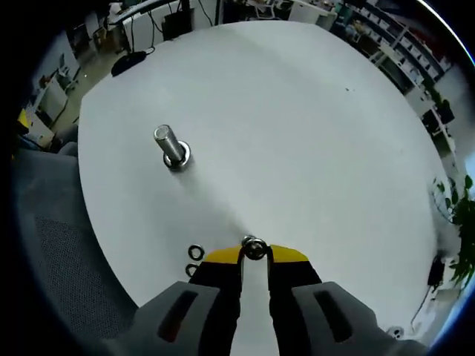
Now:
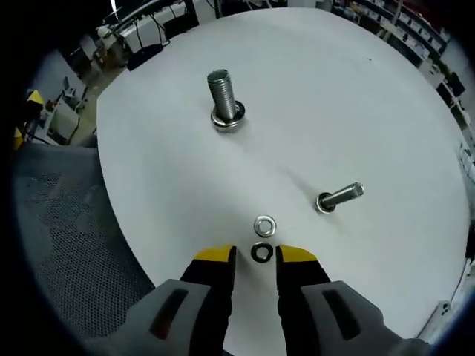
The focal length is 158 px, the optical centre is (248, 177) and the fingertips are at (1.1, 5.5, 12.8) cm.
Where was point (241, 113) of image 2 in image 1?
[186, 158]
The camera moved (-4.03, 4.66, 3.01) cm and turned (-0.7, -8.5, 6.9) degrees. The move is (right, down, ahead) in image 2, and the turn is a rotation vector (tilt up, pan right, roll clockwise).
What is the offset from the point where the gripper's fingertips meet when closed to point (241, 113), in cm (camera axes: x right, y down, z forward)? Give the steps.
In image 1: (186, 158)
Lens distortion: small
Without the rotation = (186, 158) rotated by (0.7, 8.5, -6.9) degrees = (210, 163)
Shift in y = 163 - 113 = 50 px
Pixels from centre = 163 - 177 = -14 px
Depth = (focal length * move down - pixels from centre * move ahead) / shift = (158 * 4.66 - (-14) * 3.01) / 50 = (736.28 - (-42.14)) / 50 = 778.42 / 50 = 15.6 cm
Right of the camera: about -0.7 cm
Down from the camera: about -6.7 cm
From the fingertips = (right, down, depth) - fingertips = (-0.7, -6.7, 15.6) - (1.1, 5.5, 12.8) = (-1.8, -12.2, 2.8) cm
If I closed now, would that point be between the fingertips? no
